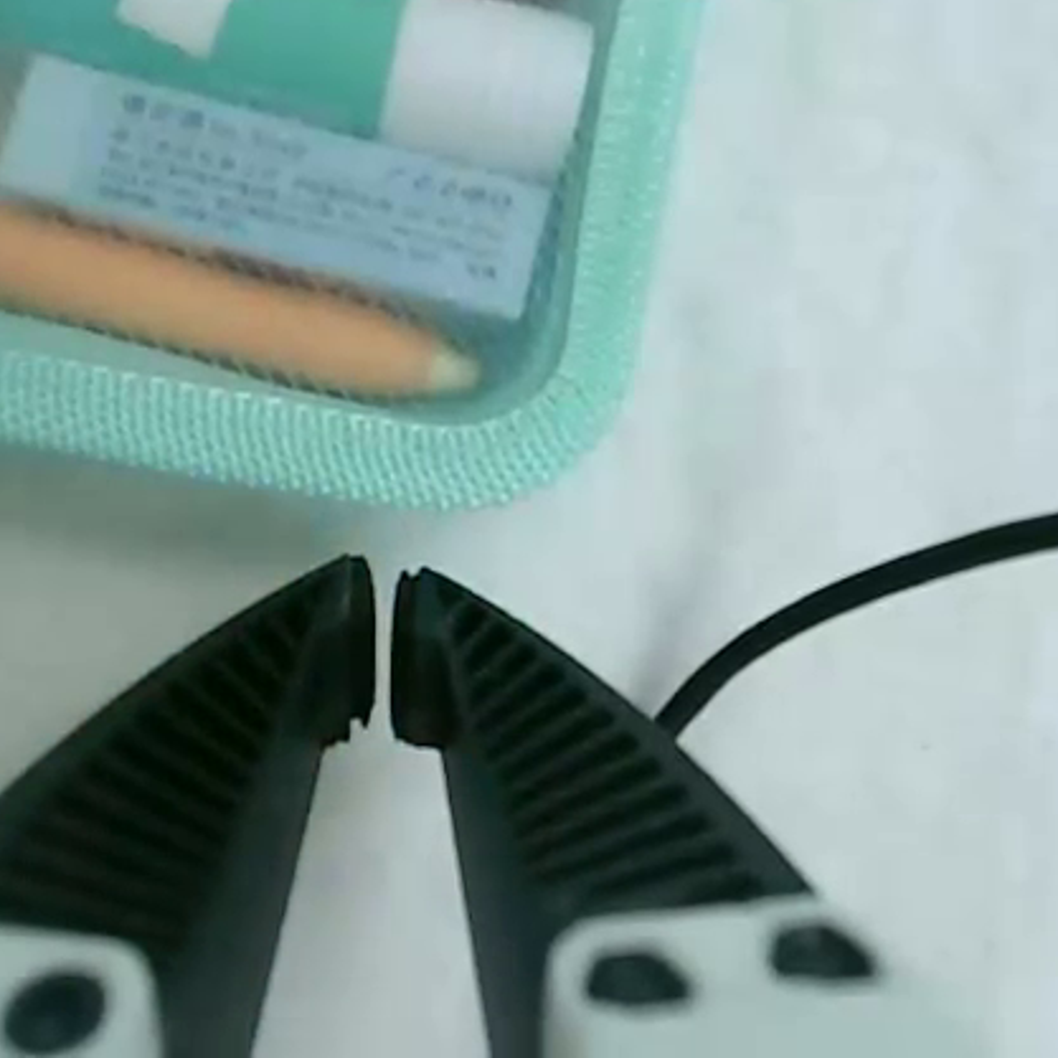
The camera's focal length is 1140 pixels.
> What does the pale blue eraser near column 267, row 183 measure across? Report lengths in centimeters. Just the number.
2.1
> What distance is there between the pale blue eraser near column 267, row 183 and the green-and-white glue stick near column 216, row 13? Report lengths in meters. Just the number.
0.023
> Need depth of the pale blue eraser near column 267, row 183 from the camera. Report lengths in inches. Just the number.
6.3
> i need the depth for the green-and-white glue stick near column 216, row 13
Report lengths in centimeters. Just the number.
15.6
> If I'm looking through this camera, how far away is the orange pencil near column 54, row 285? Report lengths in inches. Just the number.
6.1
